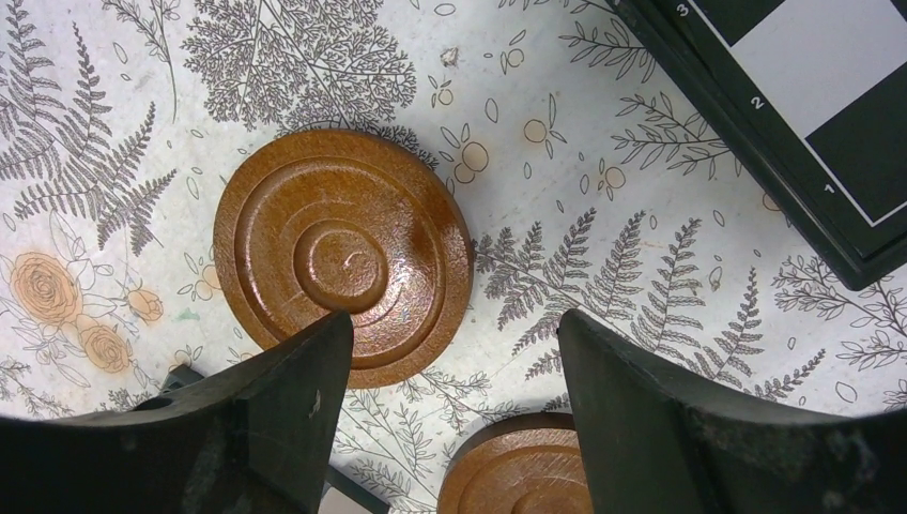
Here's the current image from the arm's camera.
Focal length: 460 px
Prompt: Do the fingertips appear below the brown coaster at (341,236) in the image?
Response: yes

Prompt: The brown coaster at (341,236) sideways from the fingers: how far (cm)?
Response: left 4.7

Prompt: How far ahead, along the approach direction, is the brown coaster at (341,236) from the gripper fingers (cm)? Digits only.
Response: 4.7

